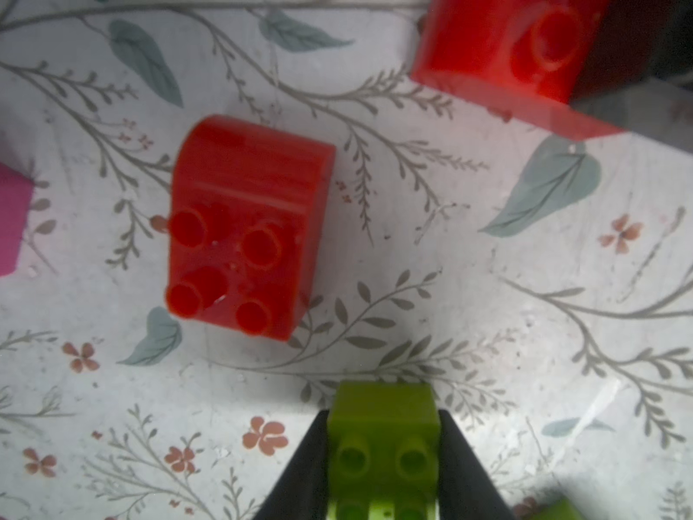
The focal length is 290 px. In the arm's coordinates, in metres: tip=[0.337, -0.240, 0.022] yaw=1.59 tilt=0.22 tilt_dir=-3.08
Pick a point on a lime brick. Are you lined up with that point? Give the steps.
Lime brick: at (383, 450)
Spot straight below the gripper: (381, 423)
Gap right in the picture ~ 0.001 m
Gap up in the picture ~ 0.007 m (as if seen from straight overhead; perspective puts the point's pixel below the landing spot)
Picture right, in the arm's axes = (cos(yaw), sin(yaw)) = (cos(1.59), sin(1.59)) = (-0.019, 1.000)
Picture up, in the arm's axes = (-sin(yaw), cos(yaw)) = (-1.000, -0.019)
Move = gap right * picture right + gap up * picture up = 0.001 * (-0.019, 1.000) + 0.007 * (-1.000, -0.019) = (-0.007, 0.001) m
Goal = tip + move = (0.337, -0.240) + (-0.007, 0.001) = (0.330, -0.239) m
Length of the move = sqrt((-0.007)**2 + 0.001**2) = 0.007 m
Lined up (within 0.02 m)? 0.007 < 0.02, so yes
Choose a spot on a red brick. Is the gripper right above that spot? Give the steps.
Red brick: at (244, 224)
Spot straight below the gripper: (381, 423)
Gap right in the picture ~ -0.031 m
Gap up in the picture ~ 0.063 m
Picture right, in the arm's axes = (cos(yaw), sin(yaw)) = (cos(1.59), sin(1.59)) = (-0.019, 1.000)
Picture up, in the arm's axes = (-sin(yaw), cos(yaw)) = (-1.000, -0.019)
Move = gap right * picture right + gap up * picture up = -0.031 * (-0.019, 1.000) + 0.063 * (-1.000, -0.019) = (-0.062, -0.032) m
Goal = tip + move = (0.337, -0.240) + (-0.062, -0.032) = (0.275, -0.272) m
Length of the move = sqrt((-0.062)**2 + (-0.032)**2) = 0.070 m
Lined up (within 0.02 m)? 0.070 >= 0.02, so no
